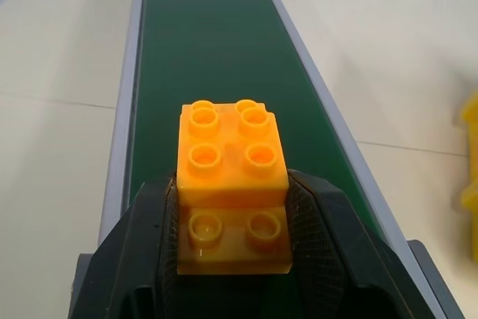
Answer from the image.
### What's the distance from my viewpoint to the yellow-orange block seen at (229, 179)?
97 mm

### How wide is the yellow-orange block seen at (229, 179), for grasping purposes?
30 mm

